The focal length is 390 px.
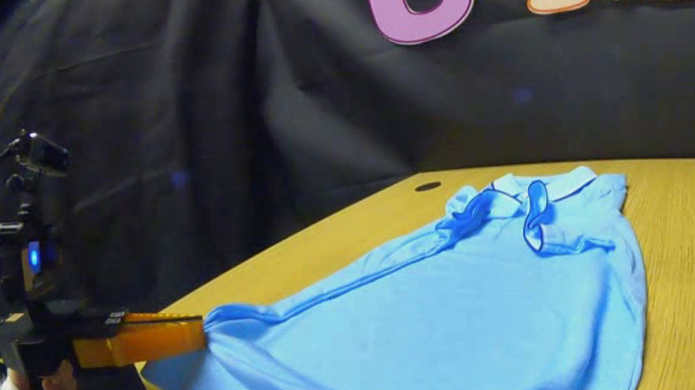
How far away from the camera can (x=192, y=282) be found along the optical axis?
34.69 inches

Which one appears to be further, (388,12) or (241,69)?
(241,69)

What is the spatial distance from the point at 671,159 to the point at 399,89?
0.59 meters

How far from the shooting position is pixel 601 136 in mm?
595

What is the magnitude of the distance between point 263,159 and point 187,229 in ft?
1.00

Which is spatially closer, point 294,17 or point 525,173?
point 525,173

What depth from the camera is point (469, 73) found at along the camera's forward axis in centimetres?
72.7

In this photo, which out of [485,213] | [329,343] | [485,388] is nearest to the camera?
[485,388]

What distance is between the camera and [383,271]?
1.353 ft

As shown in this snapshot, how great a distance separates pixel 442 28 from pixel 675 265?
2.235ft

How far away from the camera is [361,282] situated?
16.05 inches

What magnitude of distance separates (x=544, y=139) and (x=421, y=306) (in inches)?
20.85

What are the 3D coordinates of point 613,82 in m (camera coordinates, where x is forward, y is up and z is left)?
(0.544, 0.256, -0.444)

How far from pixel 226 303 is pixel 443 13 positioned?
707 millimetres

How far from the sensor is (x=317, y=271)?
0.49m

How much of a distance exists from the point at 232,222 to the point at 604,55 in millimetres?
927

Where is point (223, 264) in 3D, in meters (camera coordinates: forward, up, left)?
(0.942, -0.179, 0.329)

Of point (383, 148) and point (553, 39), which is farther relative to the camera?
point (383, 148)

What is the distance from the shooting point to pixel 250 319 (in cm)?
38.0

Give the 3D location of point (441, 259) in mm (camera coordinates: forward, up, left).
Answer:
(400, -79, -100)

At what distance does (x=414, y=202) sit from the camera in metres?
0.67

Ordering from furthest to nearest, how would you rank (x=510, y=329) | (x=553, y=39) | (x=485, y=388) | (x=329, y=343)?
1. (x=553, y=39)
2. (x=329, y=343)
3. (x=510, y=329)
4. (x=485, y=388)

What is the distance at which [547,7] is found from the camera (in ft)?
1.88
